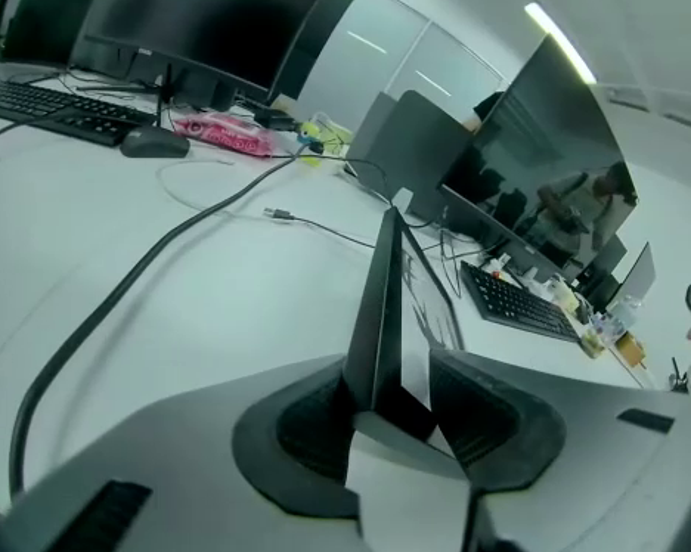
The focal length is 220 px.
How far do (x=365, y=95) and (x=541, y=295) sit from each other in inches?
105.81

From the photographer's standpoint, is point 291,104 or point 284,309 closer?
point 284,309

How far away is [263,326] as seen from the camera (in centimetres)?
15.5

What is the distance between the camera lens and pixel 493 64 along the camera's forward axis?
1.568m

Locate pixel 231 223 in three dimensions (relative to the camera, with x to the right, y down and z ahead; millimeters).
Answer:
(-116, -50, 215)

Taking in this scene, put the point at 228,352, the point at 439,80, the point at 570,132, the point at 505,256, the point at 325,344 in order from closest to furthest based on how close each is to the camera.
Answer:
1. the point at 228,352
2. the point at 325,344
3. the point at 570,132
4. the point at 505,256
5. the point at 439,80

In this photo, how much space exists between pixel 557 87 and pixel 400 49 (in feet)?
8.721

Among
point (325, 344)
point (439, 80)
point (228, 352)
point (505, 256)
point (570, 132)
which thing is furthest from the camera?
point (439, 80)

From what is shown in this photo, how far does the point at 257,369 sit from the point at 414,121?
48.6cm

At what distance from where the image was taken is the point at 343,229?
0.310 metres

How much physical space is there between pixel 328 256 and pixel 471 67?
314.3 centimetres

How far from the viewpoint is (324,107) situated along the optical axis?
219.4cm

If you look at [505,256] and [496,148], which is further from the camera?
[505,256]

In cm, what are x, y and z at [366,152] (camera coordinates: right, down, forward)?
(3.9, -26.9, 44.0)

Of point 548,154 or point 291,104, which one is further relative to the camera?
point 291,104

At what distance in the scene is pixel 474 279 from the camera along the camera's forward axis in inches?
13.04

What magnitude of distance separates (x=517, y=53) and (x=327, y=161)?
3302mm

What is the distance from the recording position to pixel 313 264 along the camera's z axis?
22.6cm

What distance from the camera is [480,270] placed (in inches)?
14.29

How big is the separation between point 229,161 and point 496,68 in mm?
3298

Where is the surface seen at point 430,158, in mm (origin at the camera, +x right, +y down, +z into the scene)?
(182, -260, 424)

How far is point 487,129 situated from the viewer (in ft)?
0.861

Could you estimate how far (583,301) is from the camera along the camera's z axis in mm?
650
